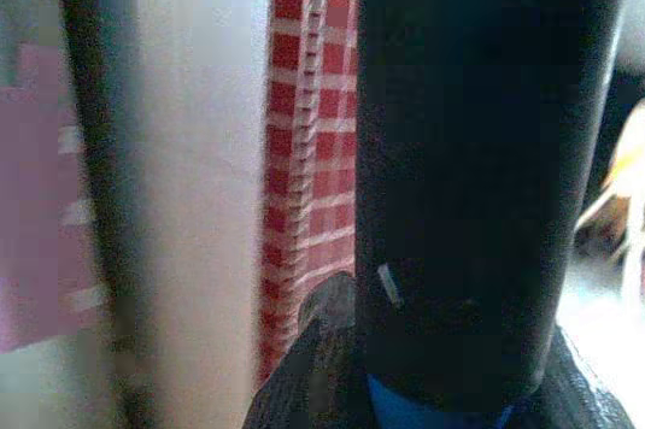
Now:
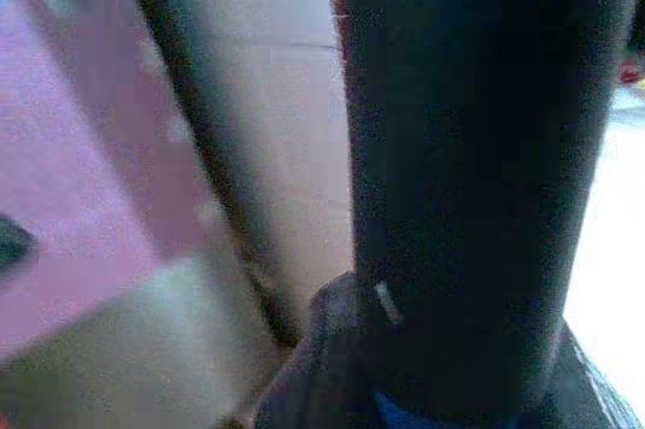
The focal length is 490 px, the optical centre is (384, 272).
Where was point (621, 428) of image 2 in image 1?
on the gripper
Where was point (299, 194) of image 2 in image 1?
[192, 300]
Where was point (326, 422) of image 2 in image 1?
on the gripper
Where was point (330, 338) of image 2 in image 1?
on the gripper
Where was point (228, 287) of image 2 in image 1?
[88, 381]
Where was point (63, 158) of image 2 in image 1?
out of view
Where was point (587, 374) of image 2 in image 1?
on the gripper
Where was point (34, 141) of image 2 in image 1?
out of view
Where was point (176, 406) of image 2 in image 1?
out of view
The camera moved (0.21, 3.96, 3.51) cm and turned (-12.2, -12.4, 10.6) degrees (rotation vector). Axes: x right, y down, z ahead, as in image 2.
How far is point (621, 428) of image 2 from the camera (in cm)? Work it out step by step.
Match in image 1: it moves with the camera, so can't triangulate
Depth ≈ 6.0 cm
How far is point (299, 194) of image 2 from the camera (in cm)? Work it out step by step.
Match in image 1: (192, 300)
Lens distortion: small
Corrected for the turn = (192, 300) rotated by (12.2, 12.4, -10.6) degrees = (304, 220)
Disparity in y = 220 - 194 = 26 px
Pixels from centre = 220 - 272 = -52 px
Depth = (focal length × move down - pixels from centre × move ahead) / disparity = (490 × 3.96 - (-52) × 3.51) / 26 = (1940.4 - (-182.52)) / 26 = 2122.92 / 26 = 81.7 cm
